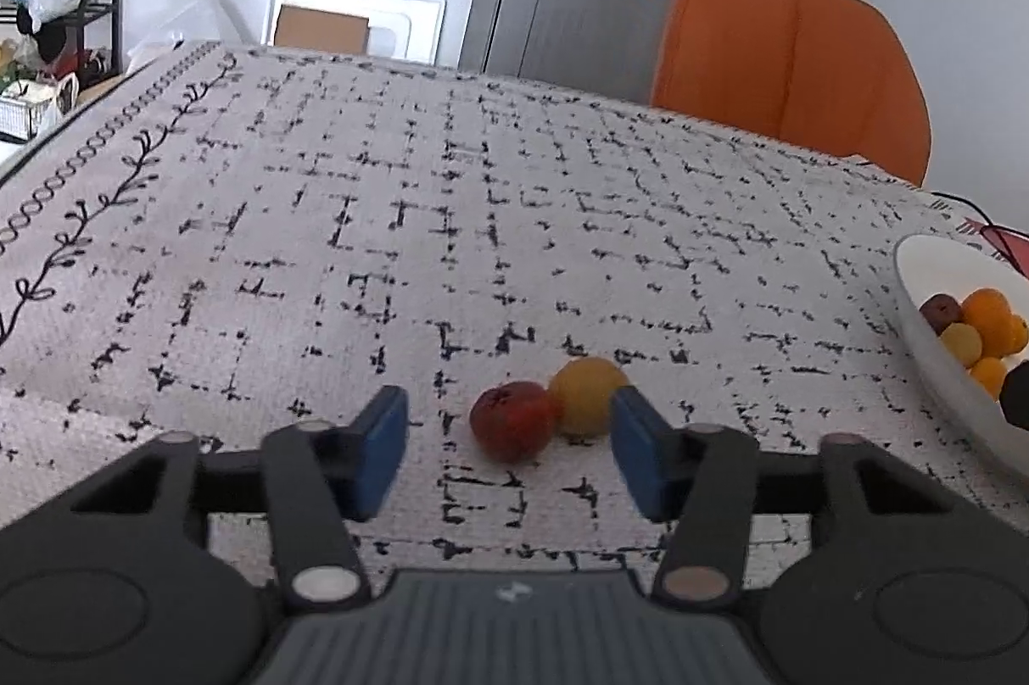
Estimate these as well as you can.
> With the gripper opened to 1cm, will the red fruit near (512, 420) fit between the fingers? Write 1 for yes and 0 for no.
0
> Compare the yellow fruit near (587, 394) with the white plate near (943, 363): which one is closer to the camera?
yellow fruit
